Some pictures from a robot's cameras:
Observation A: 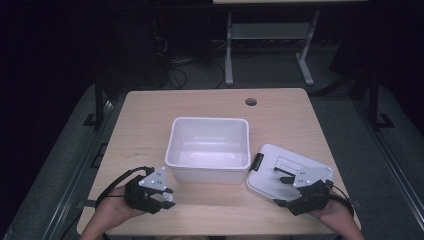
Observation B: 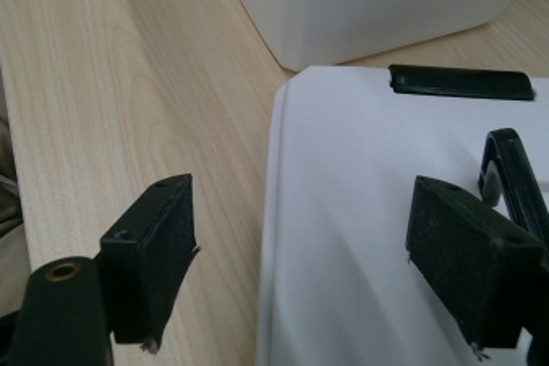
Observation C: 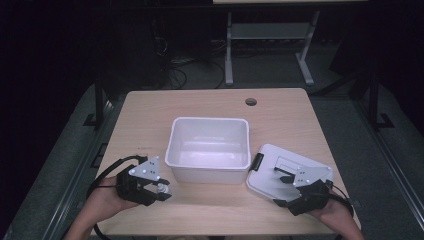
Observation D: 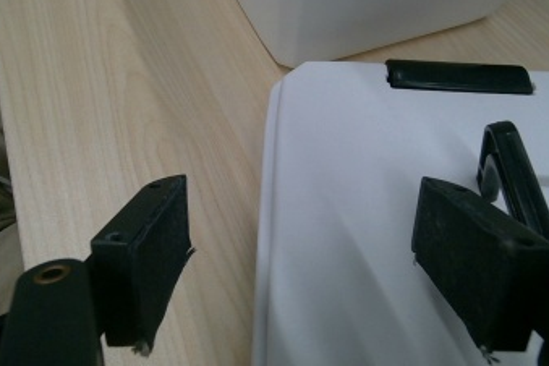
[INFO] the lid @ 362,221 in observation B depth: 136 mm.
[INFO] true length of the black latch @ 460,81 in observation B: 68 mm.
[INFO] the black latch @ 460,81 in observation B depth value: 167 mm.
